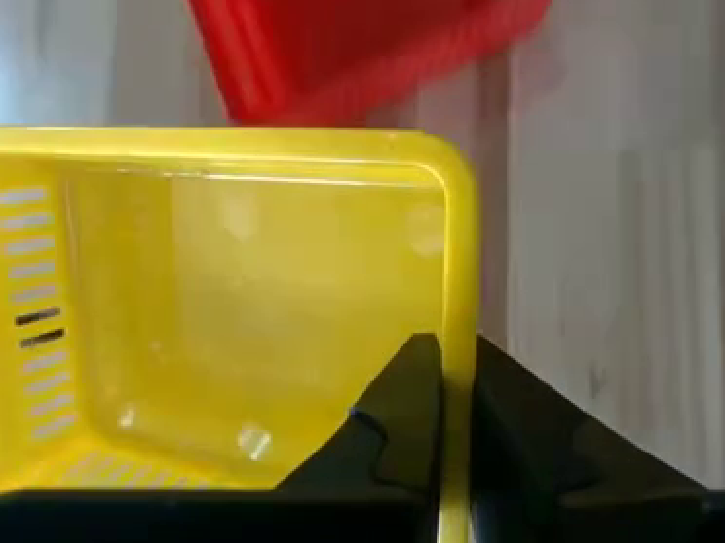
Query: Which one is more distant from the lens: the point at x=497, y=195 or the point at x=10, y=67? Reply in plain English.
Result: Farther: the point at x=10, y=67
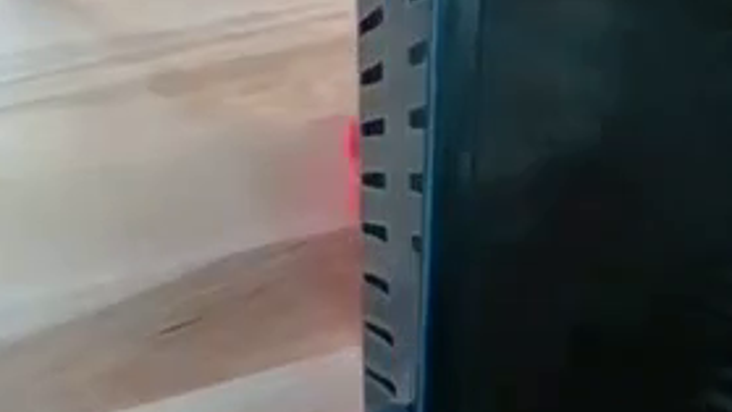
Query: Which one is more distant from the lens: the point at x=641, y=124 or the point at x=61, y=345? Reply in plain English.
Result: Farther: the point at x=61, y=345
